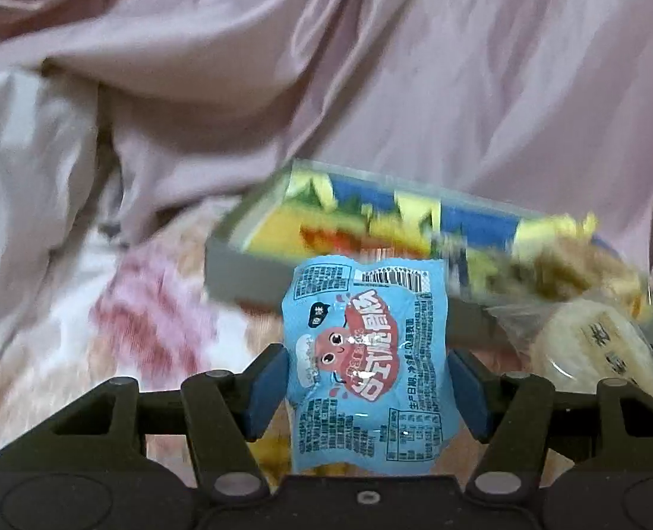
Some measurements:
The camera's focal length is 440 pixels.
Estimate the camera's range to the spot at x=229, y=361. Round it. 0.29 metres.
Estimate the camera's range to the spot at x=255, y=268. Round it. 0.26 metres.
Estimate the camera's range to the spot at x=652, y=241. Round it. 0.59 metres.
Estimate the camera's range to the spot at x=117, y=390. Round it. 0.09 metres.
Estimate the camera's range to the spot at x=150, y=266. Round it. 0.30 metres.
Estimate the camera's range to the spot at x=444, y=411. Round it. 0.13 metres.
